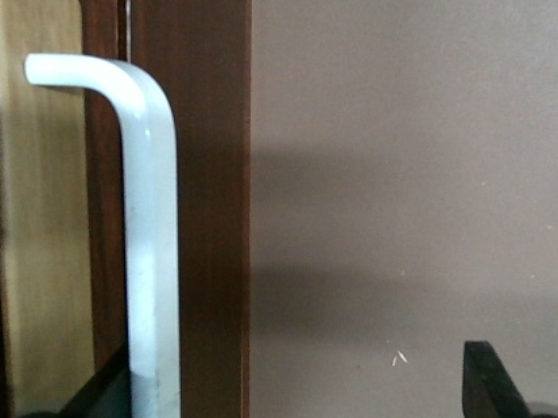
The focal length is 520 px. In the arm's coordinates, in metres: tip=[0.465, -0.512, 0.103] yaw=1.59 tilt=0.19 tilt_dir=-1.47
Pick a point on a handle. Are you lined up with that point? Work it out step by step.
Handle: pixel (151, 247)
Where the gripper would land: (363, 266)
Offset right in the image: about -0.024 m
Offset up in the image: about 0.049 m
Image right, in the arm's axes = (cos(yaw), sin(yaw)) = (cos(1.59), sin(1.59)) = (-0.019, 1.000)
Image up, in the arm's axes = (-sin(yaw), cos(yaw)) = (-1.000, -0.019)
Move = offset right * image right + offset up * image up = -0.024 * (-0.019, 1.000) + 0.049 * (-1.000, -0.019) = (-0.049, -0.025) m
Target = tip + move = (0.465, -0.512) + (-0.049, -0.025) = (0.416, -0.537) m
Length of the move = sqrt((-0.049)^2 + (-0.025)^2) = 0.055 m
Lined up (within 0.02 m)? 0.055 >= 0.02, so no
